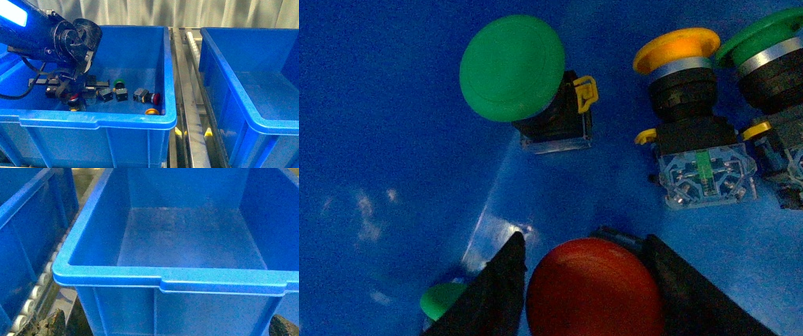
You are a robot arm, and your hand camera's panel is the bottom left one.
Measured along the approach axis, the fingertips are short of the box at (165,278) by 11.2 cm.
